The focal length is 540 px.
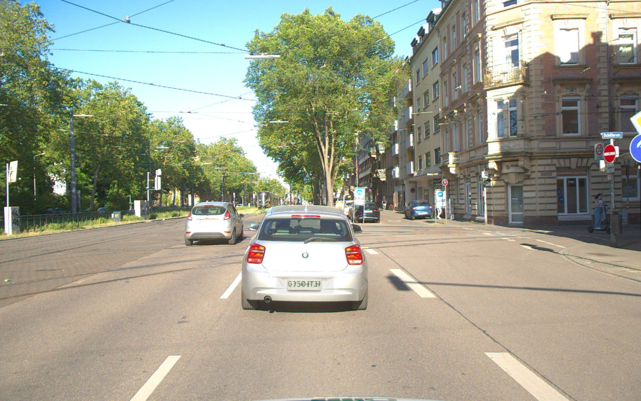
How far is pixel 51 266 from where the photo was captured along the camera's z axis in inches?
498

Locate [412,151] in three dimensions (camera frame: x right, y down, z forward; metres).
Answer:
(9.69, -4.86, 60.44)

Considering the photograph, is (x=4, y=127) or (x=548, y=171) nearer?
(x=548, y=171)

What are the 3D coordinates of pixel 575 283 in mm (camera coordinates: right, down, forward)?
(4746, 1556, 10260)

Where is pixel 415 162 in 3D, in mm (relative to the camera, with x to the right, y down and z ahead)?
(9475, -3512, 56614)

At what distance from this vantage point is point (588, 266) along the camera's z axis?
1275cm

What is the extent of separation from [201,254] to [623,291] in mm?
10582

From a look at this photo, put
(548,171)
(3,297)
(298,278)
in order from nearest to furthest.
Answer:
(298,278) → (3,297) → (548,171)

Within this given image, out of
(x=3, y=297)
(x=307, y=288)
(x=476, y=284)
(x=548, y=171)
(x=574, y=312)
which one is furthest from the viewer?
(x=548, y=171)

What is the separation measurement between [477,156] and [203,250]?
23.6 metres

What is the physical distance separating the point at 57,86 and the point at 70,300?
42.7m

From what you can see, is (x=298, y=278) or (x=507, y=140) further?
(x=507, y=140)

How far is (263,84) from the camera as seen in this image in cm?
4488

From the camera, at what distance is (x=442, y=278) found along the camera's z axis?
34.8 ft

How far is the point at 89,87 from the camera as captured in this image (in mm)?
66879

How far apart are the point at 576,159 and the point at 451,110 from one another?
13.0 m

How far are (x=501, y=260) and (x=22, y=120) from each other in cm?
4040

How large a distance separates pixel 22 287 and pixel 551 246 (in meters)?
15.0

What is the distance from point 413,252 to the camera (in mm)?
15203

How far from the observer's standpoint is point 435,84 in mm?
47895

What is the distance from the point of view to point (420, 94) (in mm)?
53984

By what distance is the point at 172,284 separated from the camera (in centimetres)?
971

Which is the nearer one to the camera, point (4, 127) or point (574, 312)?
point (574, 312)
